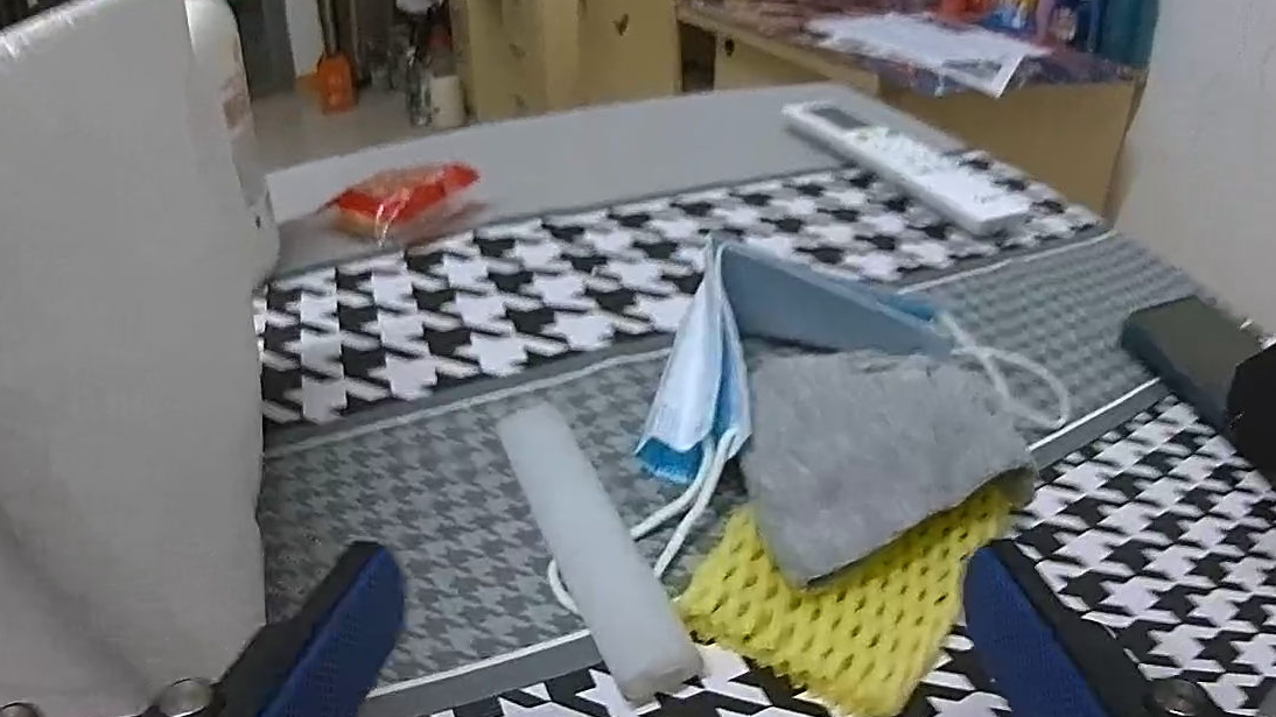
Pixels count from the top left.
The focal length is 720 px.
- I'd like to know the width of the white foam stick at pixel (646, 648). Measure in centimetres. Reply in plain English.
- The width across the white foam stick at pixel (646, 648) works out to 2.1 centimetres.
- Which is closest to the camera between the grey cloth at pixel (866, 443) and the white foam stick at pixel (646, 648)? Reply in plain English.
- In this photo, of the grey cloth at pixel (866, 443) and the white foam stick at pixel (646, 648), the one closer to the camera is the white foam stick.
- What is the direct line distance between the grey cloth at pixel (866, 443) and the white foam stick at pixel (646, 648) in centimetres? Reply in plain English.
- The distance of the grey cloth at pixel (866, 443) from the white foam stick at pixel (646, 648) is about 8.1 centimetres.
